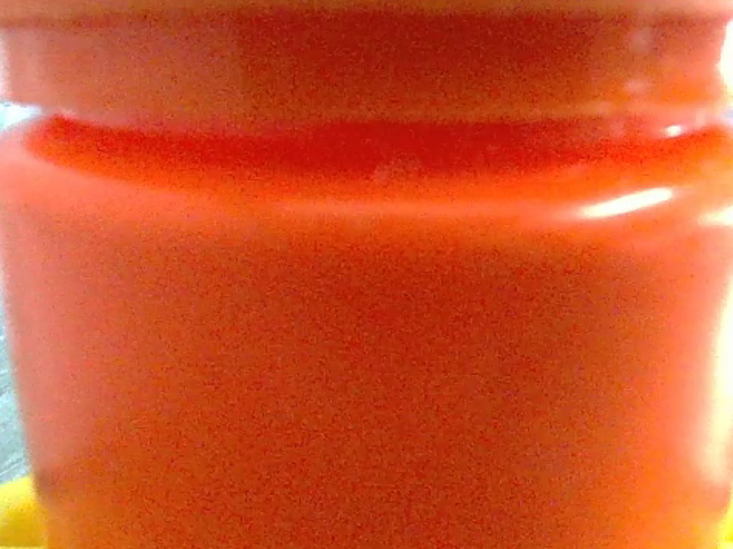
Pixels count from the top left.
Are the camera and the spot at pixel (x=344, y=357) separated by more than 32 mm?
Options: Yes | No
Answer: Yes
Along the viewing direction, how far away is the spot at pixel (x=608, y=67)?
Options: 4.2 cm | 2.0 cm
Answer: 4.2 cm
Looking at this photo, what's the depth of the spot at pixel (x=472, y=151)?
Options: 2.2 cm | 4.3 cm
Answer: 4.3 cm
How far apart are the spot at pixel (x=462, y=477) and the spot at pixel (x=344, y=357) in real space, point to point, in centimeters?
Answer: 1.3 cm
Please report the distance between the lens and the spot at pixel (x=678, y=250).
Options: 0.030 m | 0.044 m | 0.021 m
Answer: 0.044 m
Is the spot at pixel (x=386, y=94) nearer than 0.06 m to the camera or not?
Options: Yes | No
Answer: Yes
